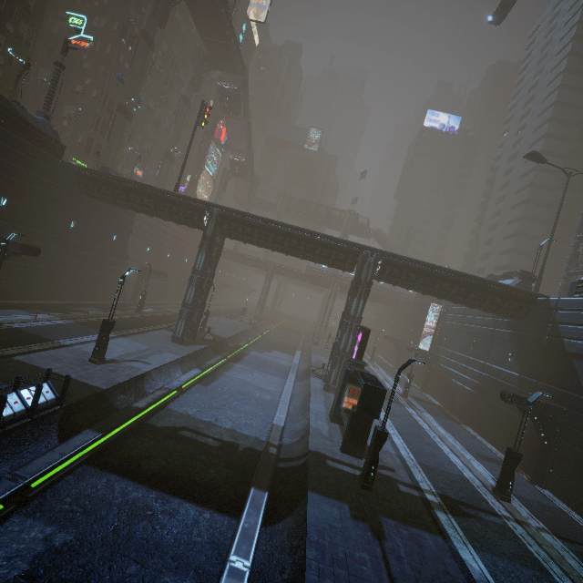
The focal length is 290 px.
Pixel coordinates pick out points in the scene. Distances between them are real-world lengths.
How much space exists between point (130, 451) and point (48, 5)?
43281 millimetres

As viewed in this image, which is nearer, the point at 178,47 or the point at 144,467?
the point at 144,467

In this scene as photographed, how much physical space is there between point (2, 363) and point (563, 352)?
31485 millimetres

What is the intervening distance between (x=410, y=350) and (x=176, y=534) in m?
32.2

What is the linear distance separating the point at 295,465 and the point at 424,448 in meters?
9.46

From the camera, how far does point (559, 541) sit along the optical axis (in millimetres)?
12367

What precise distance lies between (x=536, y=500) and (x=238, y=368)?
21.6 metres

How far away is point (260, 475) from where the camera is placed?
1146 cm

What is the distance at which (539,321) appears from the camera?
21.6m

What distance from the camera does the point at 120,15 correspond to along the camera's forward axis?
36312mm

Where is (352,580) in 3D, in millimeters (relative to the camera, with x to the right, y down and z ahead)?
(1600, 7639, 7699)

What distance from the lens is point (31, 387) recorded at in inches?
426

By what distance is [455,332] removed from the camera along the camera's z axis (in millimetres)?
33312

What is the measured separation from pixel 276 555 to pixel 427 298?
42.5m

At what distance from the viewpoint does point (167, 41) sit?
4659 cm

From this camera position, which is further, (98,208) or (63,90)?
(63,90)

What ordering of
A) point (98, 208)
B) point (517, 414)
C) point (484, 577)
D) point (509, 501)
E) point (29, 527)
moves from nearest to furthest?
1. point (29, 527)
2. point (484, 577)
3. point (509, 501)
4. point (517, 414)
5. point (98, 208)

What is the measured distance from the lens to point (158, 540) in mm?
8383

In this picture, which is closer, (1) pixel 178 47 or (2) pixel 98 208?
(2) pixel 98 208

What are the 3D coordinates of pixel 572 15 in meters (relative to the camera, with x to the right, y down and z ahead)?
(51.67, -50.66, 53.59)

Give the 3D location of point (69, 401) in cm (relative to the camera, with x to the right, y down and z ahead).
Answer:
(-911, 451, 1197)

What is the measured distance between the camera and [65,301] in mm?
28125

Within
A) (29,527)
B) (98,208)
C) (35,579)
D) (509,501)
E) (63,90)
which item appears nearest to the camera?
(35,579)
